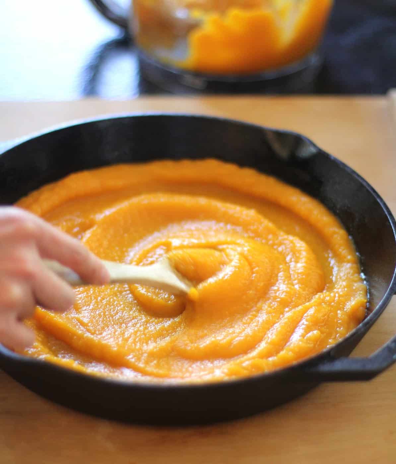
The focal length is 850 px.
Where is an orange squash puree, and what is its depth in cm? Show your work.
Pixel: (226, 260)
Endpoints: (20, 204), (363, 282)
Span in pixels = √((363 − 20)² + (282 − 204)²) = 352 px
True span ≈ 26.2 cm
Distance from the camera = focal length × true span ÷ span in pixels = 850 × 26.2 ÷ 352 = 63.3 cm
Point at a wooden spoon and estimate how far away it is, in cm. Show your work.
Pixel: (132, 274)
Endpoints: (44, 263), (192, 284)
Span in pixels = √((192 − 44)² + (284 − 263)²) = 149 px
True span ≈ 10.2 cm
Distance from the camera = focal length × true span ÷ span in pixels = 850 × 10.2 ÷ 149 = 58.2 cm
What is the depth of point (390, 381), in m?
0.595
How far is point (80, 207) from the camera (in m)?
0.712
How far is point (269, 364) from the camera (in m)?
0.562
